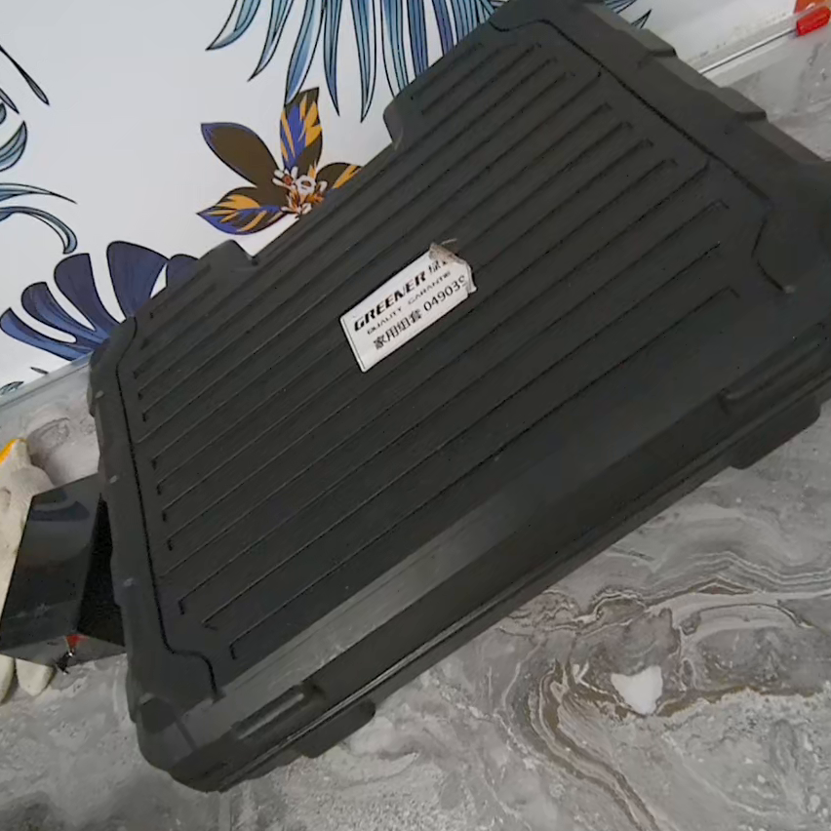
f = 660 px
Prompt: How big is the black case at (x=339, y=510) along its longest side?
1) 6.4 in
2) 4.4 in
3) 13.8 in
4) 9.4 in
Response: 3

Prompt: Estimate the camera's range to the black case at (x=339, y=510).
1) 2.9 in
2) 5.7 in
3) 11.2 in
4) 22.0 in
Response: 3

